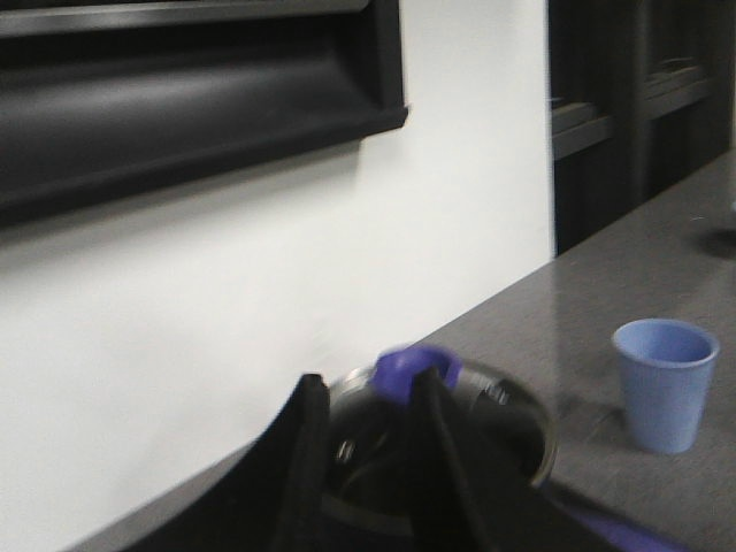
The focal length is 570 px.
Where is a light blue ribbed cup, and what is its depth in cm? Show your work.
Location: (675, 376)
Endpoints: (638, 444), (672, 319)
Size in pixels = √((672 − 638)² + (444 − 319)²) = 130 px
Real size ≈ 12.2 cm
Depth = focal length × real size / size in pixels = 570 × 12.2 / 130 = 53.5 cm
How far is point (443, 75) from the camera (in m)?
0.71
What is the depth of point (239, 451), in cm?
59.8
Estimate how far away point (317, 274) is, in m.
0.62
